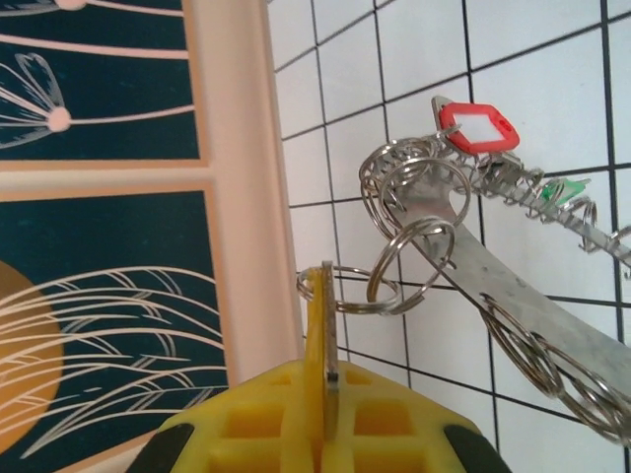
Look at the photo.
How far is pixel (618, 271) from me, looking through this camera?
Approximately 27.9 cm.
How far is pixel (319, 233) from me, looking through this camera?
Approximately 53.7 cm.
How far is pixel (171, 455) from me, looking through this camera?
Approximately 5.6 cm.
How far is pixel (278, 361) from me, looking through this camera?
Approximately 62.3 cm.
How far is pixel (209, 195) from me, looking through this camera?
Approximately 55.5 cm.
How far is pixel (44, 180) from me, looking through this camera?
Approximately 43.8 cm.
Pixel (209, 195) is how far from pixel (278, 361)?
Roughly 28.2 cm.
